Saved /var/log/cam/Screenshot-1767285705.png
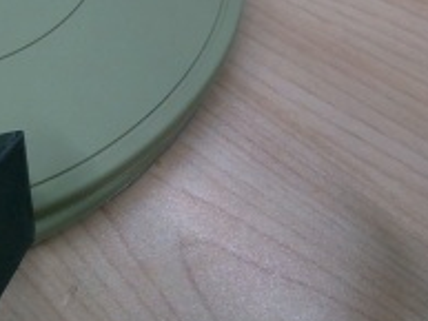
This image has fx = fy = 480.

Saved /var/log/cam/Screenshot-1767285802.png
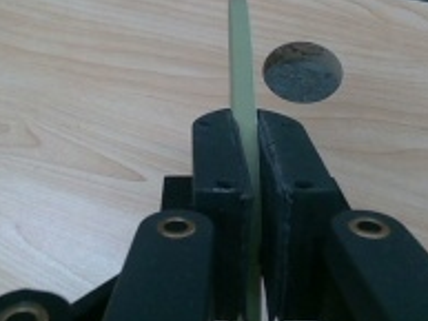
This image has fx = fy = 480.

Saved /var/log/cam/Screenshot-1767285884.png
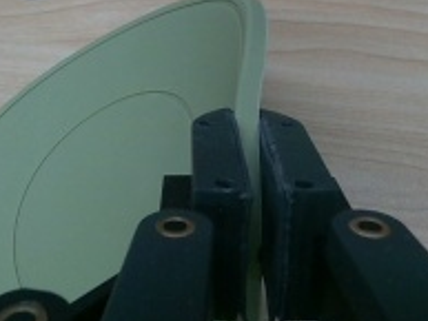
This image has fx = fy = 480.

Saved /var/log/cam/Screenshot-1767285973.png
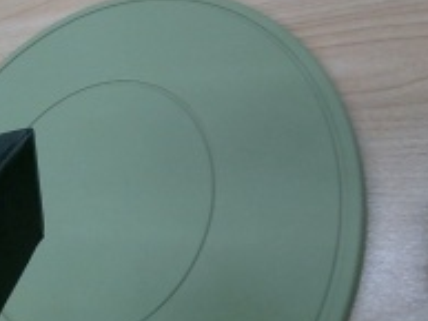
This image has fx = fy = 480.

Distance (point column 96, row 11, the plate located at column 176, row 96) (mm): 59
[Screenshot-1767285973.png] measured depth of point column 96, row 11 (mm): 184
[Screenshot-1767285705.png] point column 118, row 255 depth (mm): 112
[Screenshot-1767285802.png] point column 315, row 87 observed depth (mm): 304
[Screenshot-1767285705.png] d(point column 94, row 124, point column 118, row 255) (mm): 30
